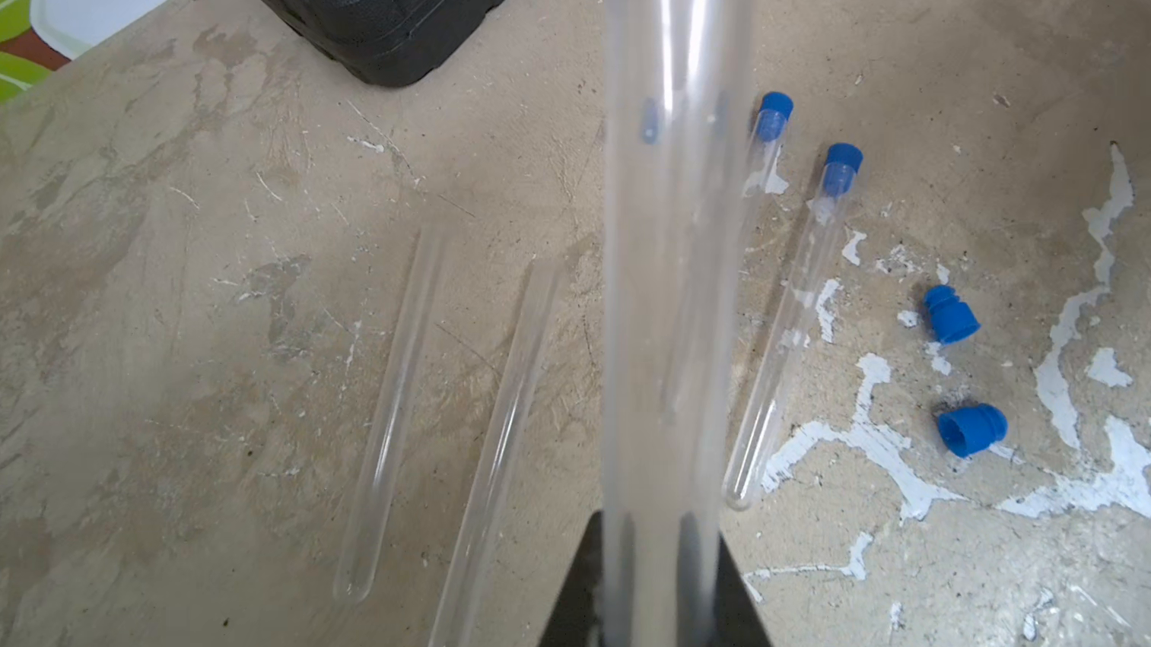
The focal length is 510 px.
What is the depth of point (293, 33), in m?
0.330
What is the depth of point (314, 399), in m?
0.235
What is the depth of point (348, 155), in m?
0.288
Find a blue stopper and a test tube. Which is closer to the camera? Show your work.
Blue stopper: pixel (954, 321), depth ≈ 21.1 cm
Test tube: pixel (822, 233), depth ≈ 24.5 cm
Comparison: 21.1 < 24.5
Closer to the camera: blue stopper
